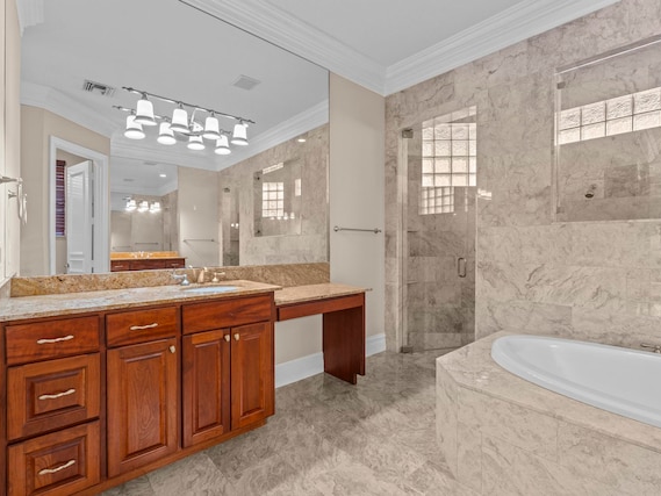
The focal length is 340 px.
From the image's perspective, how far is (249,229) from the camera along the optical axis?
8.51 ft

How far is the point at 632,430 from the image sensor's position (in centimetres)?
118

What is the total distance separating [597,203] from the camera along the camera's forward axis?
234 centimetres

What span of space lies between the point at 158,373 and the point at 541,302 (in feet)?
8.24

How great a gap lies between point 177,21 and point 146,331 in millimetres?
1932

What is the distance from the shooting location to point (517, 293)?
260 cm

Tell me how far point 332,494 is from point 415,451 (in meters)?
0.55

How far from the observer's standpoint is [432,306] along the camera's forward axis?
377cm

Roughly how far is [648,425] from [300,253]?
2.28 m

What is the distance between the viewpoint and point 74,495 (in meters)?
1.41

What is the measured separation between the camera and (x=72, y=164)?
5.98ft

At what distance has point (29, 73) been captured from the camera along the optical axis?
1.69m

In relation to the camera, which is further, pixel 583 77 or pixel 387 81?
pixel 387 81

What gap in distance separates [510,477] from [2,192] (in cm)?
238

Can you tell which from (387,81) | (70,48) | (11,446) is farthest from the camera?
(387,81)

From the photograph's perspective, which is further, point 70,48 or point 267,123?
point 267,123

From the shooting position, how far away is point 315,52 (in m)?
2.85

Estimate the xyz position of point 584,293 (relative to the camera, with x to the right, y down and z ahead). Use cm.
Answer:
(169, 30, 229)

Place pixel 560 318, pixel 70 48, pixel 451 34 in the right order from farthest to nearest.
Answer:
pixel 451 34
pixel 560 318
pixel 70 48

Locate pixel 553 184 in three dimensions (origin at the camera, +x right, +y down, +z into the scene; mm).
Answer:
(1594, -458, 2460)

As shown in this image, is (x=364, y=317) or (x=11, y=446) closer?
(x=11, y=446)

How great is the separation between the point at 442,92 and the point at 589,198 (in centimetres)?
150

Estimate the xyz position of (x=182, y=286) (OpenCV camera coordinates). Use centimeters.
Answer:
(-94, 24, 213)
